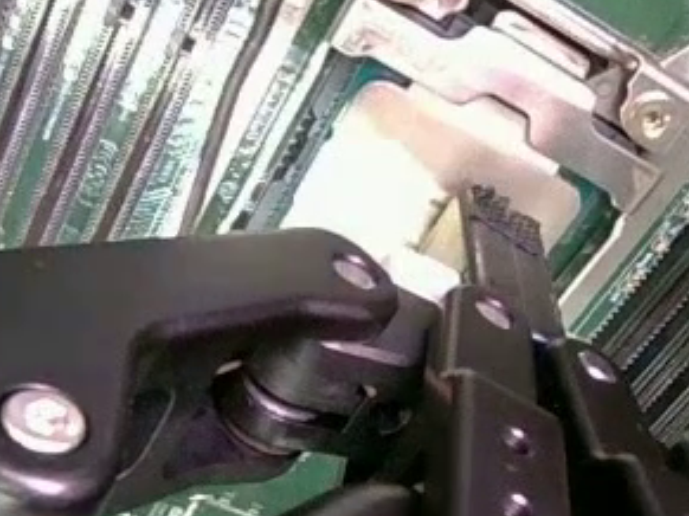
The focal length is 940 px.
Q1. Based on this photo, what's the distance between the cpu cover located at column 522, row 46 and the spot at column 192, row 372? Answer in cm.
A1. about 7.8 centimeters

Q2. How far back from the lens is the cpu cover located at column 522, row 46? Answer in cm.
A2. about 14.6 centimeters

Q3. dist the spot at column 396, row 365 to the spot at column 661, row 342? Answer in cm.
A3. about 8.3 centimeters

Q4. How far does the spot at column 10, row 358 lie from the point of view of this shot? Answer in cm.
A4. about 7.8 centimeters

